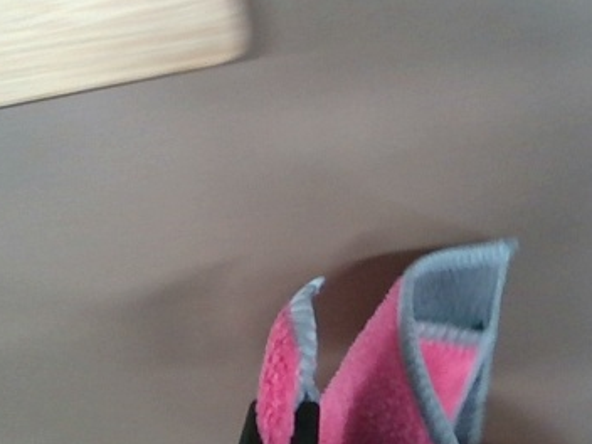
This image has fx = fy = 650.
Measure how far the spot at (56,121) and the spot at (438,251) are from each other. (Unit: centimetres)
12.5cm
Which is more close to camera, the spot at (522,236) or the spot at (303,298)?
the spot at (303,298)
Depth of the spot at (74,391) from the viewer? (Unit: centimetres)
22.3cm
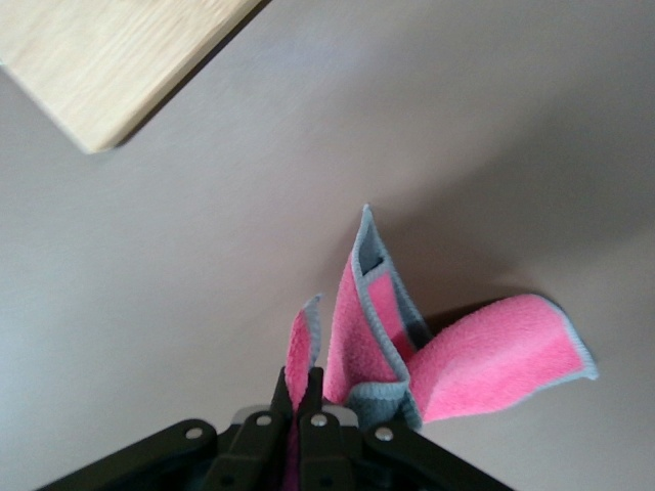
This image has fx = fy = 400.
Measure how far the spot at (127,81) and the spot at (117,76) are from each other. (Unit: centimetres)
0.5cm
Depth of the spot at (117,76) from the viewer? (Unit: centimetres)
19.2cm
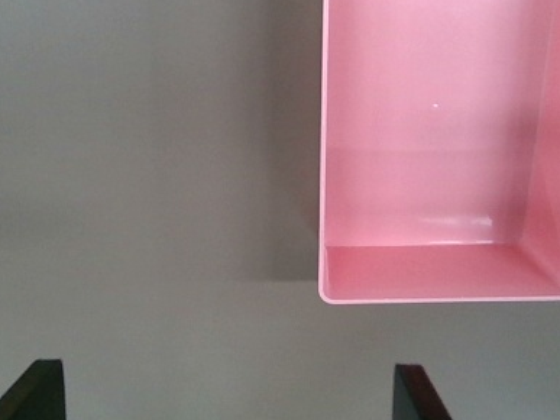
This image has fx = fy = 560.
Measure how far the spot at (91,28) and the spot at (86,307) are from each other. (Unit: centimetres)
30.3cm
Depth of the spot at (91,28) from the viewer? (Unit: centimetres)
51.9cm
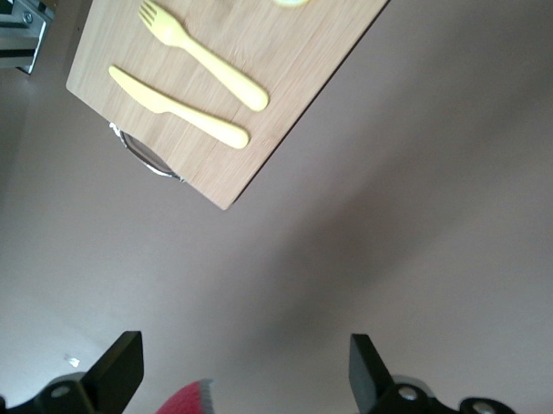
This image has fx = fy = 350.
Measure how far the spot at (168,77) and the spot at (48,94) are from each other. (Unit: centimetres)
17.9cm
Depth of the spot at (341,235) from the viewer? (Unit: centimetres)
41.7cm
